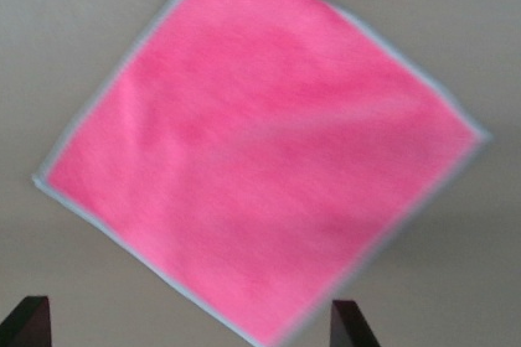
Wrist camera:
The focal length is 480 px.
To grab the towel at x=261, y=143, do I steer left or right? right
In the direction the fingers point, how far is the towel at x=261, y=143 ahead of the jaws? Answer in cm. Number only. 19.3
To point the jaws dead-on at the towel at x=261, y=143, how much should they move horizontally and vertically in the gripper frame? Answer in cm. right by 3.8, up by 3.2
